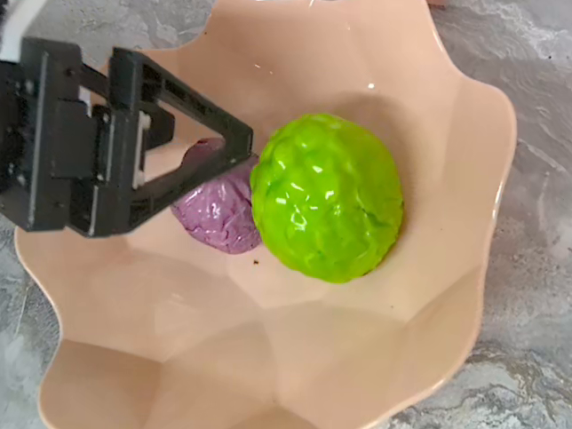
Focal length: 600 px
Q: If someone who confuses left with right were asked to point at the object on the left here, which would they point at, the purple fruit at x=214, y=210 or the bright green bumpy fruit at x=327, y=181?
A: The bright green bumpy fruit.
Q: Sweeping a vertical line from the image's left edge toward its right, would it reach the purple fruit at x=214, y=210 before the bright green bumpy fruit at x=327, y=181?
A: Yes.
